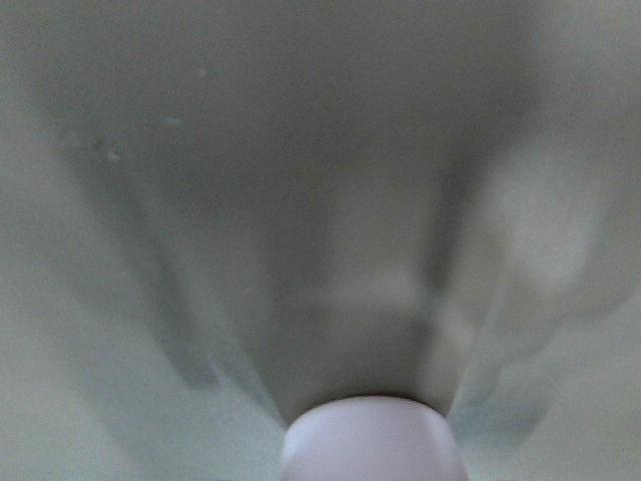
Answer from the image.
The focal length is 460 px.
how far away is pixel x=185, y=203 from the camera in this shot Answer: About 8.9 cm.
Camera-to-pixel x=248, y=330 range? Answer: About 11.9 cm.
Compute the depth of pixel x=256, y=62 in camera coordinates. Answer: About 6.9 cm.
By what amount is pixel x=295, y=375 deeper than pixel x=318, y=193? Answer: About 4.9 cm.
How far back from the lens is pixel x=164, y=38? Answer: About 6.7 cm.
